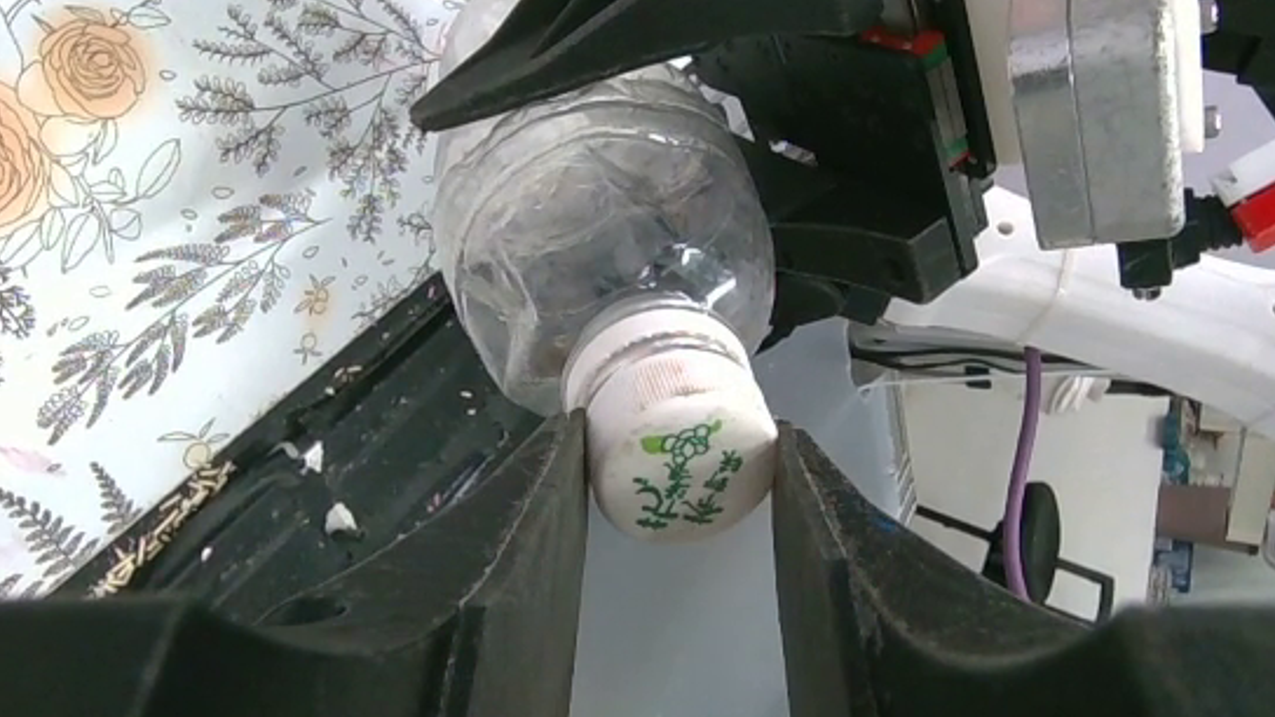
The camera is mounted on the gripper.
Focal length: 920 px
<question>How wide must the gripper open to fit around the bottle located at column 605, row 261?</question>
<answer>Approximately 2.4 inches.</answer>
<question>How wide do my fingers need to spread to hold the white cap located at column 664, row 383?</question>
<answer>Approximately 1.1 inches.</answer>
